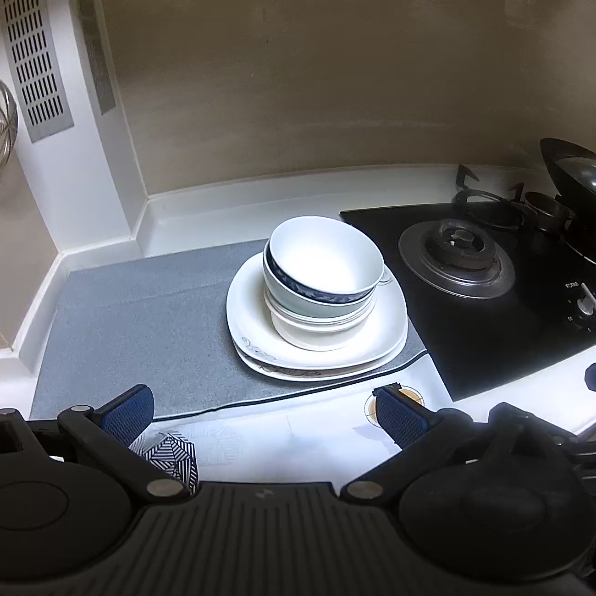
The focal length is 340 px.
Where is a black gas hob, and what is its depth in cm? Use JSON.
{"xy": [487, 340], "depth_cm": 36.2}
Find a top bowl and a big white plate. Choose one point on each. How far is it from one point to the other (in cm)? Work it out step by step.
Top bowl: pixel (334, 263), depth ≈ 32.3 cm
Big white plate: pixel (255, 336), depth ≈ 34.9 cm
Difference across the image ≈ 10.6 cm
Depth difference = 34.9 - 32.3 = 2.6 cm
Straight-line distance = √(difference across the image² + depth difference²) = √(10.6² + 2.6²) = 10.9 cm
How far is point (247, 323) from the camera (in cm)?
35.6
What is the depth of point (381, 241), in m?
0.532
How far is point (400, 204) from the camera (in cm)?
62.1
